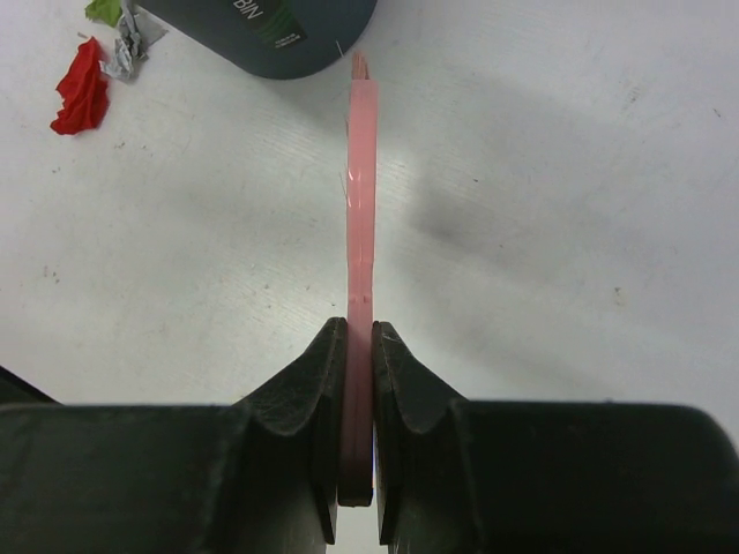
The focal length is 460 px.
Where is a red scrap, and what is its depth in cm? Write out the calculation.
Position in the image: (83, 87)
Edges: (76, 133), (91, 38)
Apparent size = √((91 - 76)² + (133 - 38)²) = 96 px
Real size ≈ 8.8 cm
Depth = focal length × real size / apparent size = 460 × 8.8 / 96 = 42.2 cm
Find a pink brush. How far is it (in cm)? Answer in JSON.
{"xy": [355, 455], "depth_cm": 11.1}
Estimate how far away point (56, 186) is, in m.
0.443
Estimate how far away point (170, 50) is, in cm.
40.5
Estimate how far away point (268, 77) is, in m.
0.371
